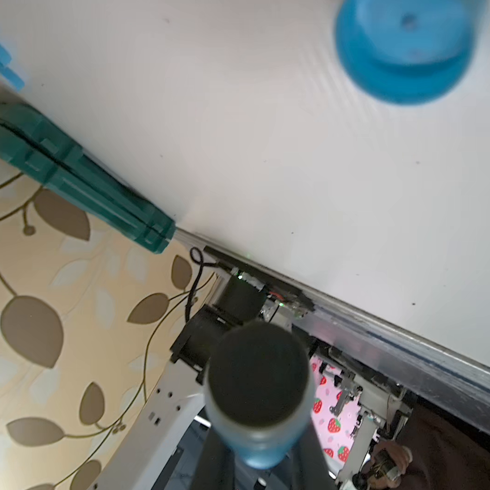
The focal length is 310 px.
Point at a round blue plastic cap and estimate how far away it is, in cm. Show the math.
Pixel: (406, 25)
Opposite edges: (335, 39), (475, 39)
Apparent size = 475 − 335 = 140 px
True size ≈ 2.5 cm
Distance = focal length × true size ÷ apparent size = 310 × 2.5 ÷ 140 = 5.5 cm
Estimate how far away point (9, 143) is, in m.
0.305
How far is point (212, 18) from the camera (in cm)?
7.6
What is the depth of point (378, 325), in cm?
30.0
